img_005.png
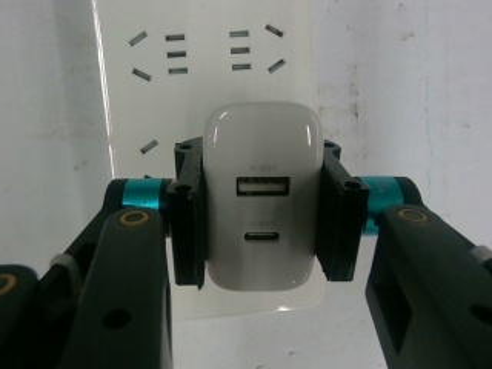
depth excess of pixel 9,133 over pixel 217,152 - 6.6 centimeters.
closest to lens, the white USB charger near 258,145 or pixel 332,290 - The white USB charger near 258,145.
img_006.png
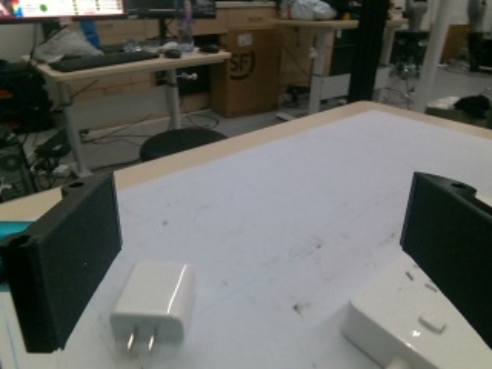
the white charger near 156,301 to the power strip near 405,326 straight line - 15.2 centimeters.
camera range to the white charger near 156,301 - 21.2 centimeters.
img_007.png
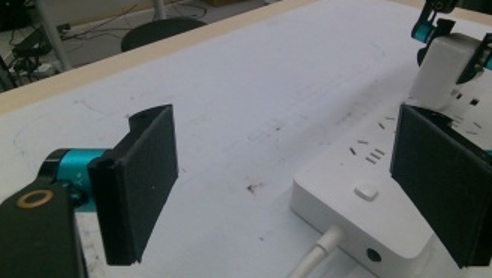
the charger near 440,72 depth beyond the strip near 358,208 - 4.1 centimeters.
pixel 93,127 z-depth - 31.5 centimeters.
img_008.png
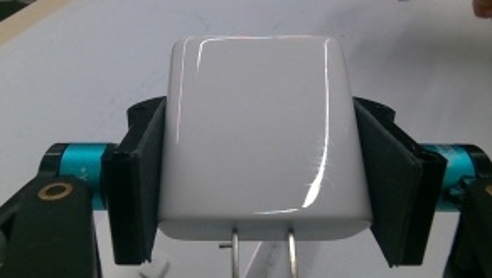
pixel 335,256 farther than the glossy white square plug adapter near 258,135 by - 14.1 centimeters.
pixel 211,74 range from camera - 8.3 centimeters.
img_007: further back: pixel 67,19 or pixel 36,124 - Pixel 67,19.
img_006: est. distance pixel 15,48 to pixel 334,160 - 273.1 centimeters.
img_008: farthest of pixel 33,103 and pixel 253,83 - Pixel 33,103.
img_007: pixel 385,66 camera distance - 39.2 centimeters.
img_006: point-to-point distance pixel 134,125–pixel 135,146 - 40.9 centimeters.
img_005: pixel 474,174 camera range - 18.6 centimeters.
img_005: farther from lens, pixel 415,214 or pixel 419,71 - Pixel 419,71.
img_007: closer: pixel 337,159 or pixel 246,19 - Pixel 337,159.
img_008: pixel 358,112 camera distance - 8.3 centimeters.
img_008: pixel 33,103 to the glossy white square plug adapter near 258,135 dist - 30.8 centimeters.
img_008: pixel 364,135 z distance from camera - 8.1 centimeters.
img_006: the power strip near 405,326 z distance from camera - 19.9 centimeters.
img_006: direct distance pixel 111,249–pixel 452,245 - 8.9 centimeters.
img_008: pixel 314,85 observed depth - 8.2 centimeters.
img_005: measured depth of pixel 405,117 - 17.7 centimeters.
